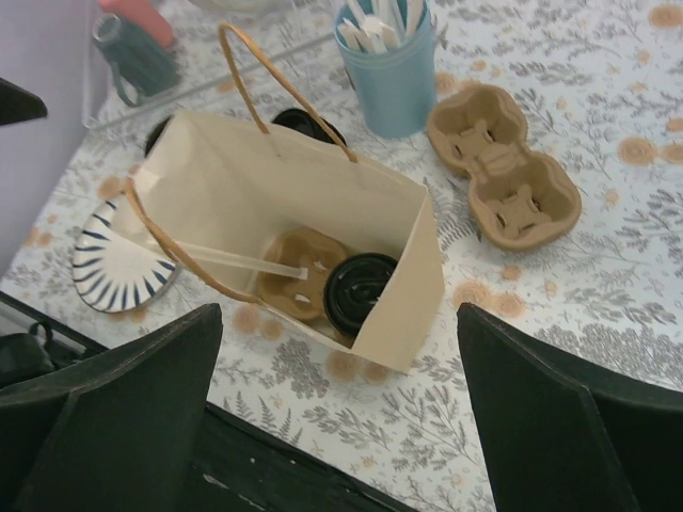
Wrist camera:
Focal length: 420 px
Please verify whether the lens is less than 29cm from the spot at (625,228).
no

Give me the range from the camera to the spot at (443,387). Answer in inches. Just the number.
18.5

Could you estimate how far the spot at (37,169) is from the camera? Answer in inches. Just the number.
29.1

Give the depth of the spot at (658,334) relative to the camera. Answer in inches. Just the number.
17.0

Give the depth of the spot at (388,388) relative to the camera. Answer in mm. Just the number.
486

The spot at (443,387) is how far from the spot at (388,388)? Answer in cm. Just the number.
6.2

